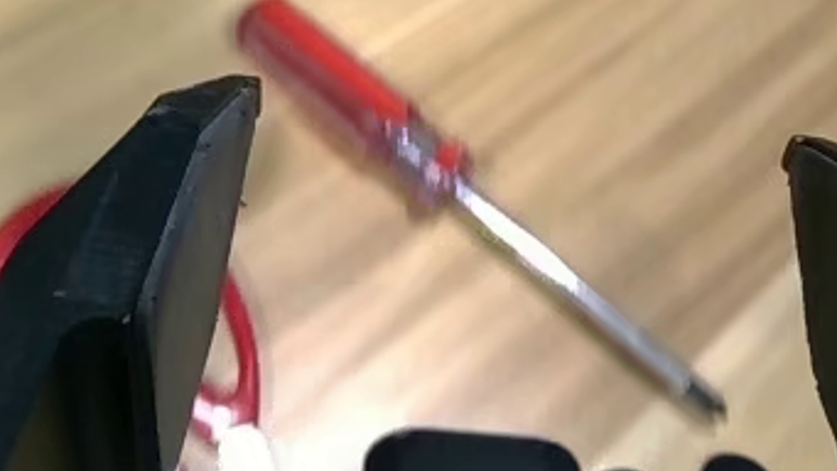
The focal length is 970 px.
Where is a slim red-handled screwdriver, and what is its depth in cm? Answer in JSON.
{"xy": [349, 99], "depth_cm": 27.7}
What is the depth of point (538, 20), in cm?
33.0
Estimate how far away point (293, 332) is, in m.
0.26
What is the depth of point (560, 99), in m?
0.31
